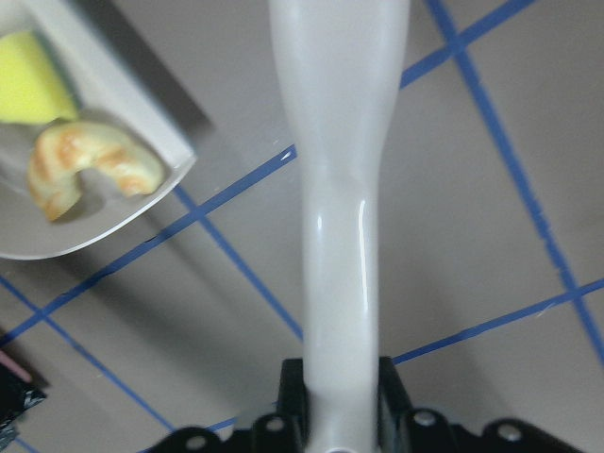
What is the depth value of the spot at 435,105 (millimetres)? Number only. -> 312
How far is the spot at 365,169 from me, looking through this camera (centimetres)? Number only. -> 12.6
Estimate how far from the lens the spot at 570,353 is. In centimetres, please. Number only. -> 41.0
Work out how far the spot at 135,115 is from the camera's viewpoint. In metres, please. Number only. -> 0.341
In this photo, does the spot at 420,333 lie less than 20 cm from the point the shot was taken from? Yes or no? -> No.
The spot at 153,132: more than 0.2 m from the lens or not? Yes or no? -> Yes.
